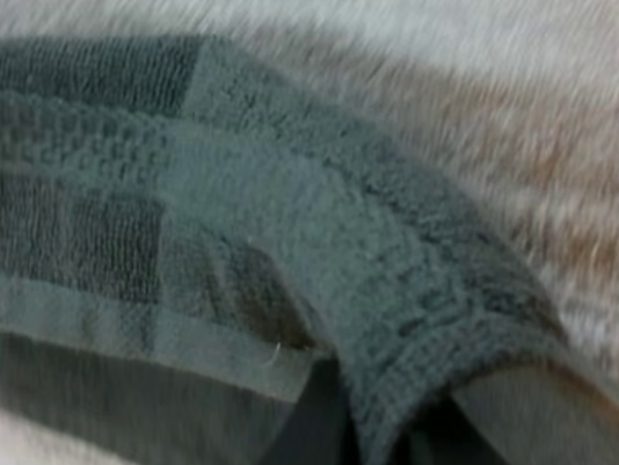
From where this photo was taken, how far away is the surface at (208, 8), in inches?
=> about 10.6 inches
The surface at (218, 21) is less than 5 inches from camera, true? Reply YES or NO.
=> NO
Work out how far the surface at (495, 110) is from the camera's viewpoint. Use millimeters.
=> about 234 millimeters
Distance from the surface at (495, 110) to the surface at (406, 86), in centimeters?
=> about 3.2 centimeters
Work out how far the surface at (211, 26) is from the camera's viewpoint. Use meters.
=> about 0.270 meters
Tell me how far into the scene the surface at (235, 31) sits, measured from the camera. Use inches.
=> about 10.5 inches
